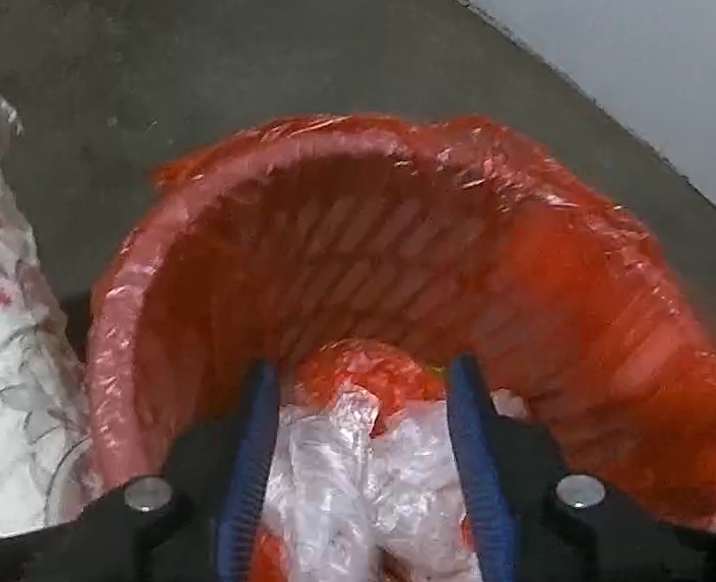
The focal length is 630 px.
Guess how far the concrete floor at (267, 19) is from the lens. Give it in millimetres. Number only. -> 1289
how much further back is the spot at pixel (68, 69) compared to the red bag at (652, 272)
Give it in millimetres. Number only. -> 738
How far is it from the spot at pixel (293, 403) over to the concrete floor at (267, 19), in millimetres? Number only. -> 1138
Find the distance between the spot at pixel (116, 11) and the camera. Give it in millimetres. Number only. -> 1184
How far is the red bag at (652, 272) from the spot at pixel (483, 131), in millimetres? Number only. -> 122
What is the distance between the camera and the spot at pixel (648, 104), in millimetres? Number only. -> 1298
Is the spot at pixel (270, 106) at a shallower depth than the spot at pixel (293, 403)? -> No
